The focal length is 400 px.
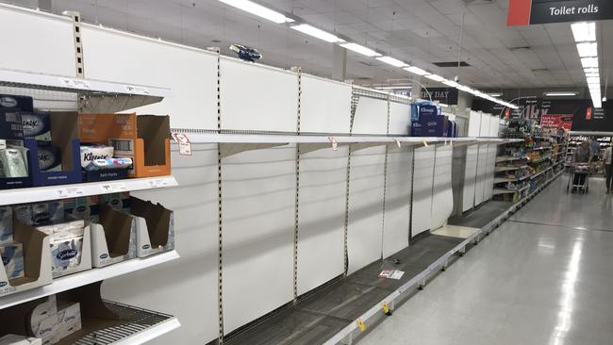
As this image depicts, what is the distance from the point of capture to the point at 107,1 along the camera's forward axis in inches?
334

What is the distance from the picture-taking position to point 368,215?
4312mm

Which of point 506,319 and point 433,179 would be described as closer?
point 506,319

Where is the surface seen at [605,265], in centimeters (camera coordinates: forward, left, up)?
(588, -437, -136)

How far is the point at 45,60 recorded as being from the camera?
1626mm

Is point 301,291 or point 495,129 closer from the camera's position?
point 301,291

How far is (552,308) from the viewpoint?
4.25 m

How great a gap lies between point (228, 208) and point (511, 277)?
420cm

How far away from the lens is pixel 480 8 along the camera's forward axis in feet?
26.2

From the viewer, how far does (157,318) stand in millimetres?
1777

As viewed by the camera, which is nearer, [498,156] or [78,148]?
[78,148]

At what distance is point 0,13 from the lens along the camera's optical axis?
1.47m

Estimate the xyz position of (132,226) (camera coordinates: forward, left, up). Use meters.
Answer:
(1.56, 0.67, -0.21)

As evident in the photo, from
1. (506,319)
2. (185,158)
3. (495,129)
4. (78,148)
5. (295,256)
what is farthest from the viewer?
(495,129)

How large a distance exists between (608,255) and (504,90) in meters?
17.7

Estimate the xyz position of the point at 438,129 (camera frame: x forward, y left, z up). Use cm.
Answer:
(496, -162, 53)

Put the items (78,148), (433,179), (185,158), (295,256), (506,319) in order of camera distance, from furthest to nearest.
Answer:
(433,179) → (506,319) → (295,256) → (185,158) → (78,148)

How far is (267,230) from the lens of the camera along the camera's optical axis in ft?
9.70

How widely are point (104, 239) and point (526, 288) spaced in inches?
192

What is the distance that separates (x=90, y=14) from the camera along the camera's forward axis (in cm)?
964

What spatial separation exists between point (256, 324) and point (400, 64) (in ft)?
27.7

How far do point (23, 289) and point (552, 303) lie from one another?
16.0 ft

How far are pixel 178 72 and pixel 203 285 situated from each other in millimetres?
1259
